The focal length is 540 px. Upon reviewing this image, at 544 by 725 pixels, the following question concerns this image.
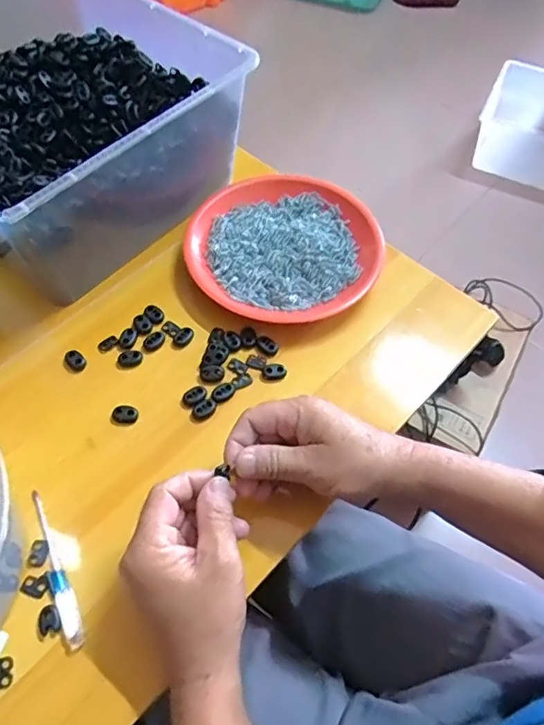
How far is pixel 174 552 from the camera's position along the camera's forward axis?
0.338 metres

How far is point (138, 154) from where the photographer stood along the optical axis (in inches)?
19.46

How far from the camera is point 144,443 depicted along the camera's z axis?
456mm

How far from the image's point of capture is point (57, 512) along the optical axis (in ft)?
1.377

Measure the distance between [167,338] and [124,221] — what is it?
14.0cm

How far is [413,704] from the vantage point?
1.321ft

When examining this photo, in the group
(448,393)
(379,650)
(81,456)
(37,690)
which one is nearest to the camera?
(37,690)

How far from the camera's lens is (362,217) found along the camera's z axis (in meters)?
0.554

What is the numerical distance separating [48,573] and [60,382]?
0.162 meters

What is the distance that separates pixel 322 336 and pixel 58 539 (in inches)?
11.01

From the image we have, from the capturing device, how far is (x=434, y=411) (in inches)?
29.91

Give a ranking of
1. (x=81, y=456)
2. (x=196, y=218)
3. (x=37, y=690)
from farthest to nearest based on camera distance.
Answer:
(x=196, y=218) > (x=81, y=456) > (x=37, y=690)

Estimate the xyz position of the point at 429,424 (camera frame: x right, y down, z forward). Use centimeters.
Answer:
(22.1, 8.7, 75.8)

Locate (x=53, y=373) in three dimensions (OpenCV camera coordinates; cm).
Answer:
(-19.4, 1.0, 48.0)

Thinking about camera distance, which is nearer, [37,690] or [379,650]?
[37,690]

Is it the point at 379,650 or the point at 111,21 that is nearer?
the point at 379,650

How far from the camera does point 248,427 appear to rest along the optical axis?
0.396m

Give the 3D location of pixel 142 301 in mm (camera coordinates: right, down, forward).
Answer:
(-126, -59, 525)

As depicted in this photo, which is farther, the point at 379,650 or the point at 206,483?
the point at 379,650

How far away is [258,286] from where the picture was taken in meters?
0.521

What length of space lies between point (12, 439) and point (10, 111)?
0.355 m

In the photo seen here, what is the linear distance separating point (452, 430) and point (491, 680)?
1.286 ft

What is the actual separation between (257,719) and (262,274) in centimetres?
37.8
